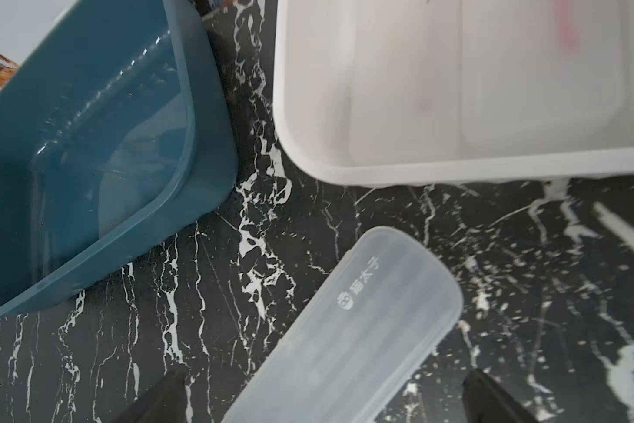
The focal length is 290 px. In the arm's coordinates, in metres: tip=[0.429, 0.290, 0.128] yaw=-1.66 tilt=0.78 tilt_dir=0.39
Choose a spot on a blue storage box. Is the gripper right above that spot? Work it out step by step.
Blue storage box: pixel (101, 158)
Spot straight below the gripper: (394, 334)
Gap right in the image ≈ -0.345 m
Gap up in the image ≈ 0.167 m
Image right, in the arm's axes = (cos(yaw), sin(yaw)) = (cos(-1.66), sin(-1.66)) = (-0.089, -0.996)
Image up, in the arm's axes = (-sin(yaw), cos(yaw)) = (0.996, -0.089)
Move = gap right × image right + gap up × image up = -0.345 × (-0.089, -0.996) + 0.167 × (0.996, -0.089) = (0.197, 0.329) m
Goal = tip + move = (0.429, 0.290) + (0.197, 0.329) = (0.626, 0.619) m
Length of the move = √(0.197² + 0.329²) = 0.383 m
Lined up (within 0.02 m)? 0.383 ≥ 0.02, so no
